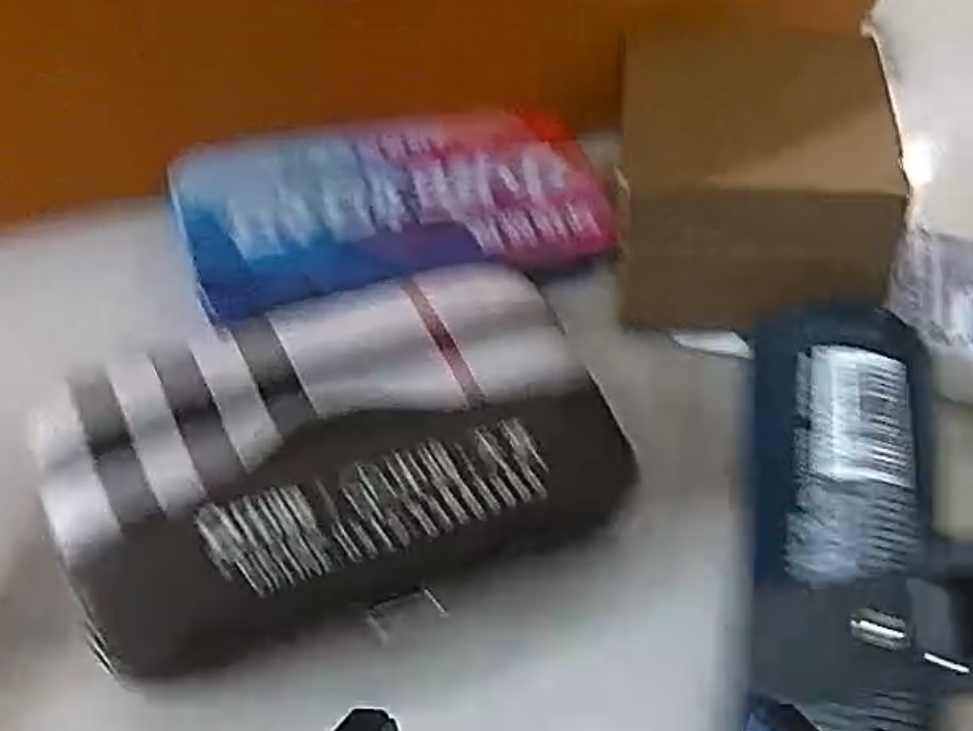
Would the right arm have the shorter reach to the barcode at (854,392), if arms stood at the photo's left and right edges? yes
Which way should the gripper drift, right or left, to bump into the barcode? right
